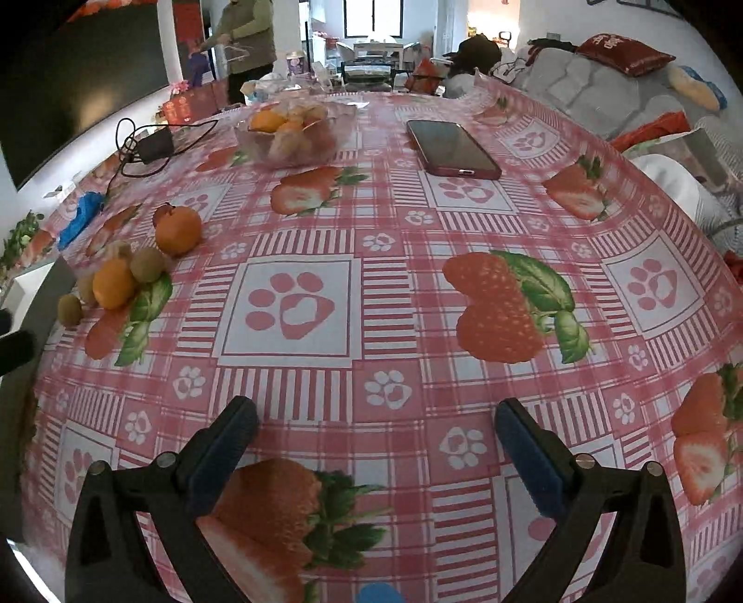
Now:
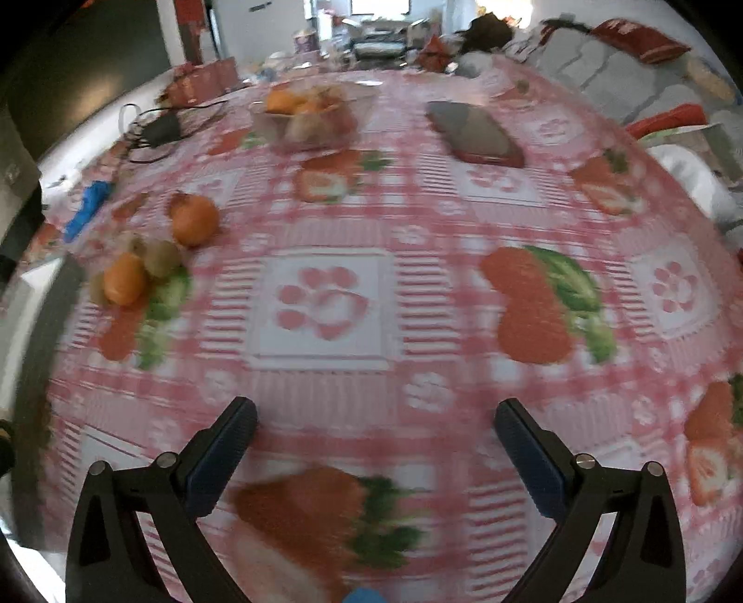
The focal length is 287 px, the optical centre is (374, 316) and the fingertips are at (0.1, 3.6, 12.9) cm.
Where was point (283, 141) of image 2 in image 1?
[266, 158]
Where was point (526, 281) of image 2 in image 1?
[494, 283]
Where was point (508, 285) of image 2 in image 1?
[475, 288]
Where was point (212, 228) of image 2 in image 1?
[195, 238]
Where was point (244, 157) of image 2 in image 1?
[231, 174]
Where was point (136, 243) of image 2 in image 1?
[123, 250]
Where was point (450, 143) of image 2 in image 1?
[425, 158]
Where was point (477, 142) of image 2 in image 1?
[451, 157]
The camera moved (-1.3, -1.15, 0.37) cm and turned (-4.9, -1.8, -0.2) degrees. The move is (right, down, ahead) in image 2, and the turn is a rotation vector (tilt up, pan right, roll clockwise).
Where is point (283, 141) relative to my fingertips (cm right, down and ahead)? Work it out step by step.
Same point in image 1: (266, 158)
Lens distortion: too large to triangulate
Depth ≈ 21.5 cm
Right of the camera ≈ -8.3 cm
Down from the camera ≈ -15.9 cm
Offset = (right, down, depth) - fingertips = (-8.3, -15.9, 21.5) - (0.1, 3.6, 12.9) = (-8.4, -19.5, 8.6) cm
Between the fingers? no
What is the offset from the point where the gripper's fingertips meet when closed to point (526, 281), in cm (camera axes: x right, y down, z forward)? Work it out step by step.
Same point in image 1: (494, 283)
Lens distortion: too large to triangulate
Depth ≈ 14.6 cm
Right of the camera ≈ 8.7 cm
Down from the camera ≈ -2.0 cm
Offset = (right, down, depth) - fingertips = (8.7, -2.0, 14.6) - (0.1, 3.6, 12.9) = (8.6, -5.6, 1.7) cm
Between the fingers? no
